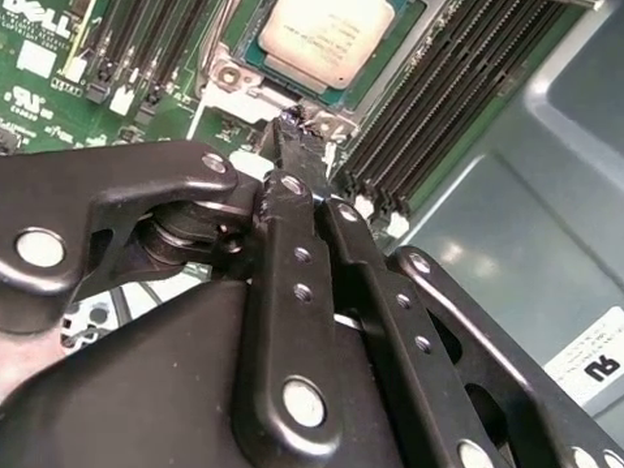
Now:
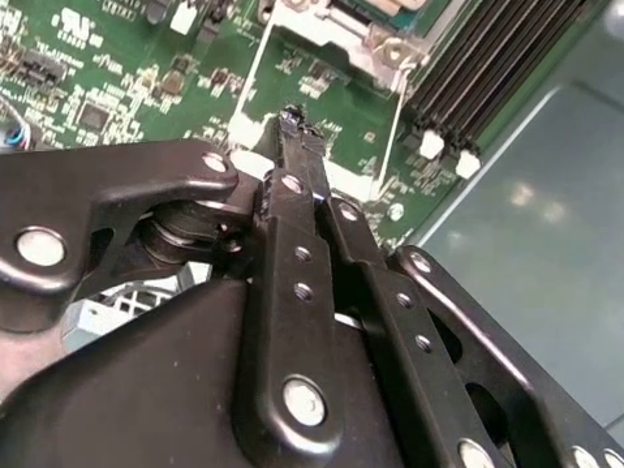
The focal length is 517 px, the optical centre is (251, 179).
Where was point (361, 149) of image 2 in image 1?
hidden
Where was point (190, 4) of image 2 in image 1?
[128, 88]
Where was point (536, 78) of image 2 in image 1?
[464, 145]
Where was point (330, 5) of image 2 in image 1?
[261, 85]
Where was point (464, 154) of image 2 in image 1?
[394, 216]
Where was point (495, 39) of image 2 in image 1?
[421, 112]
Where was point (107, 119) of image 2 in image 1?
hidden
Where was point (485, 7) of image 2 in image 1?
[409, 84]
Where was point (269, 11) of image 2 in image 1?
[205, 89]
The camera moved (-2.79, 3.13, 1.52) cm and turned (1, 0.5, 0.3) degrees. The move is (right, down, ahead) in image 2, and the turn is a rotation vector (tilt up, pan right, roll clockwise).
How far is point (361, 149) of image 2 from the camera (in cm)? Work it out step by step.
Same point in image 1: hidden, so can't triangulate
Depth by eye ≈ 23.5 cm
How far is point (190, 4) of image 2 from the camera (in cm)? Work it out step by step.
Same point in image 1: (128, 88)
Lens distortion: small
With the camera's turn undone = (128, 88) rotated by (-1, -0.5, -0.3) degrees = (123, 98)
Disparity in y = 98 − 4 = 94 px
Pixels from centre = 98 − 179 = -81 px
Depth = (focal length × move down − pixels from centre × move ahead) ÷ disparity = (517 × 3.13 − (-81) × 1.52) ÷ 94 = (1618.21 − (-123.12)) ÷ 94 = 1741.33 ÷ 94 = 18.5 cm
